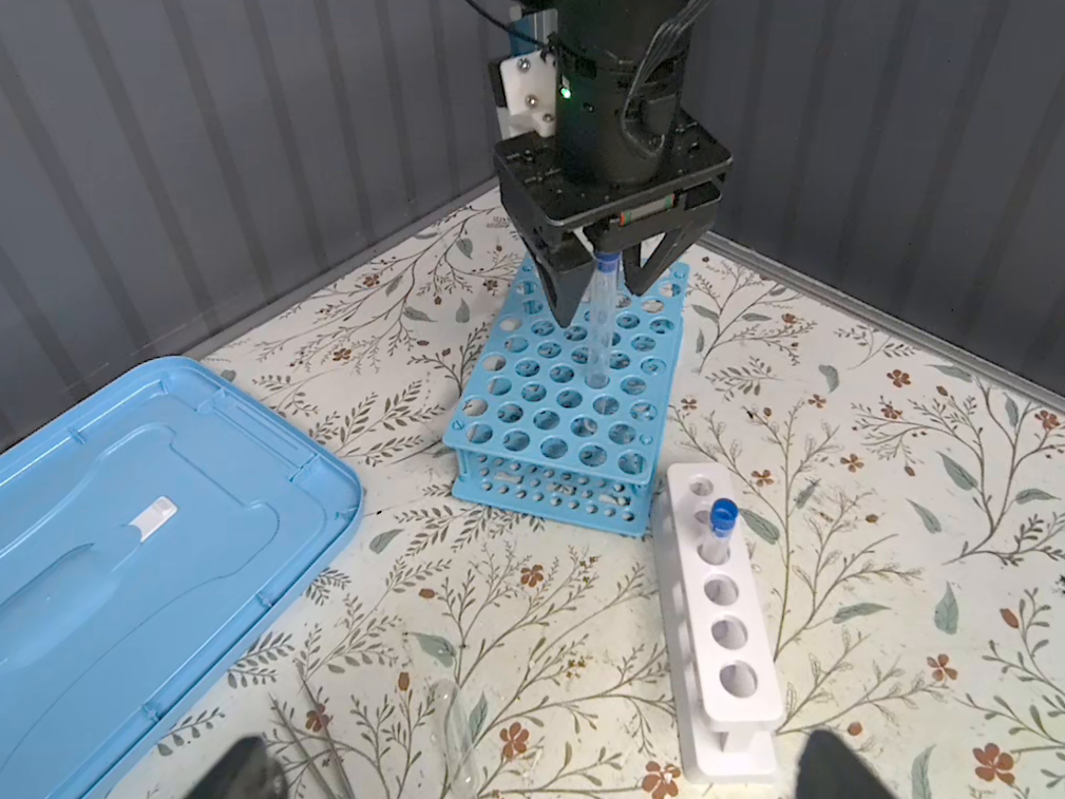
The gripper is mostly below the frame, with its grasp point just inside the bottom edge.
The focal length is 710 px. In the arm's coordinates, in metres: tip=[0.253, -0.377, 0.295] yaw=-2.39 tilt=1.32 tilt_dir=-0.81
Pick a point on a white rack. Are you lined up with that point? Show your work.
White rack: at (730, 678)
Going straight down, the gripper lands: below the picture
Error right in the picture ≈ 0.087 m
Error up in the picture ≈ 0.130 m
Picture right, in the arm's axes = (cos(yaw), sin(yaw)) = (cos(-2.39), sin(-2.39)) = (-0.731, -0.683)
Picture up, in the arm's axes = (-sin(yaw), cos(yaw)) = (0.683, -0.731)
Move = error right × picture right + error up × picture up = 0.087 × (-0.731, -0.683) + 0.130 × (0.683, -0.731) = (0.025, -0.154) m
Target = tip + move = (0.253, -0.377) + (0.025, -0.154) = (0.278, -0.531) m
Length of the move = √(0.025² + (-0.154)²) = 0.156 m
Lined up (within 0.02 m)? 0.156 ≥ 0.02, so no
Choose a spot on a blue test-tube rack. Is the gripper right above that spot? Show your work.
Blue test-tube rack: at (548, 438)
Going straight down, the gripper lands: below the picture
Error right in the picture ≈ 0.002 m
Error up in the picture ≈ 0.263 m
Picture right, in the arm's axes = (cos(yaw), sin(yaw)) = (cos(-2.39), sin(-2.39)) = (-0.731, -0.683)
Picture up, in the arm's axes = (-sin(yaw), cos(yaw)) = (0.683, -0.731)
Move = error right × picture right + error up × picture up = 0.002 × (-0.731, -0.683) + 0.263 × (0.683, -0.731) = (0.178, -0.194) m
Target = tip + move = (0.253, -0.377) + (0.178, -0.194) = (0.431, -0.571) m
Length of the move = √(0.178² + (-0.194)²) = 0.263 m
Lined up (within 0.02 m)? 0.263 ≥ 0.02, so no
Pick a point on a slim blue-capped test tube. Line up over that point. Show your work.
Slim blue-capped test tube: at (601, 333)
Going straight down, the gripper lands: below the picture
Error right in the picture ≈ 0.037 m
Error up in the picture ≈ 0.301 m
Picture right, in the arm's axes = (cos(yaw), sin(yaw)) = (cos(-2.39), sin(-2.39)) = (-0.731, -0.683)
Picture up, in the arm's axes = (-sin(yaw), cos(yaw)) = (0.683, -0.731)
Move = error right × picture right + error up × picture up = 0.037 × (-0.731, -0.683) + 0.301 × (0.683, -0.731) = (0.179, -0.245) m
Target = tip + move = (0.253, -0.377) + (0.179, -0.245) = (0.432, -0.622) m
Length of the move = √(0.179² + (-0.245)²) = 0.303 m
Already lined up (within 0.02 m)? 0.303 ≥ 0.02, so no
